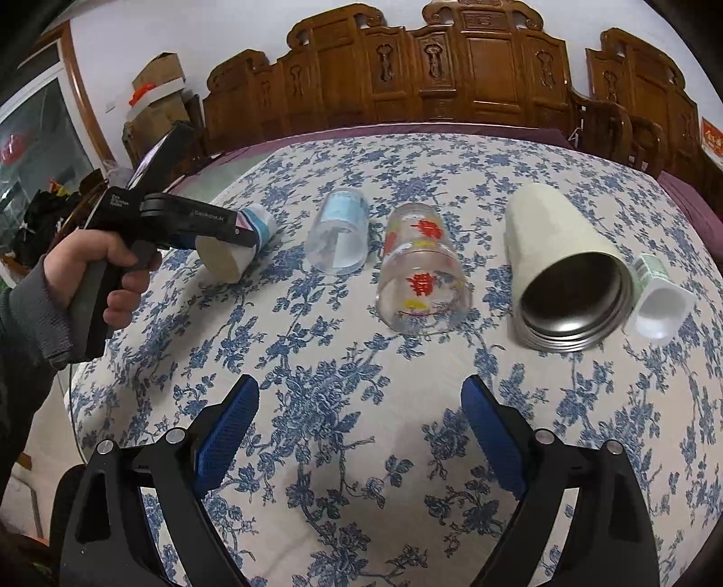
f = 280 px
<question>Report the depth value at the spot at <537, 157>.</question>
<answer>15.1 in</answer>
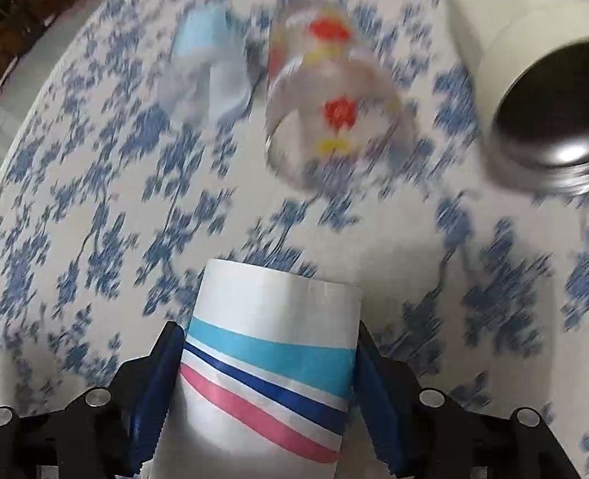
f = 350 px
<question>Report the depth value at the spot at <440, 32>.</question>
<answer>7.7 in</answer>
